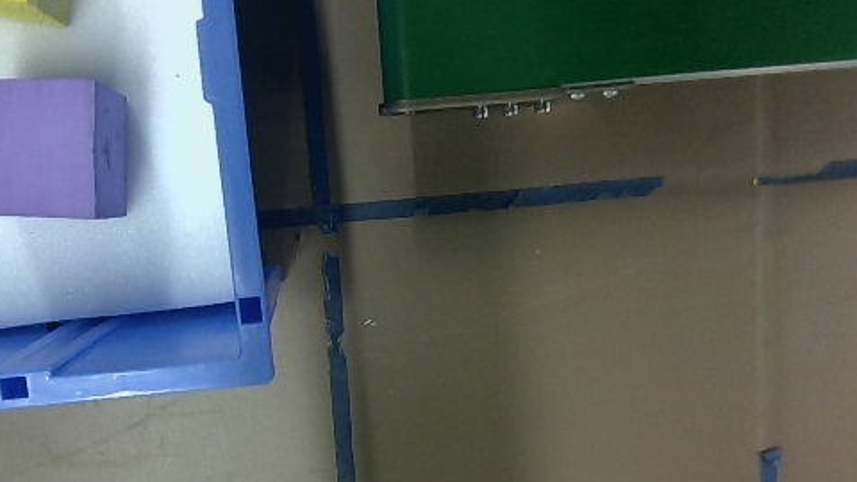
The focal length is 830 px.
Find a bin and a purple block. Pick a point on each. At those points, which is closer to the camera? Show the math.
Bin: pixel (0, 382), depth ≈ 32.2 cm
Purple block: pixel (38, 145), depth ≈ 35.6 cm
Depths: 32.2 < 35.6
Closer: bin
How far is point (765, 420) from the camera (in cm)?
46.4
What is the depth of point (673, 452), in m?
0.47
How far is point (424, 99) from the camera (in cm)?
37.4
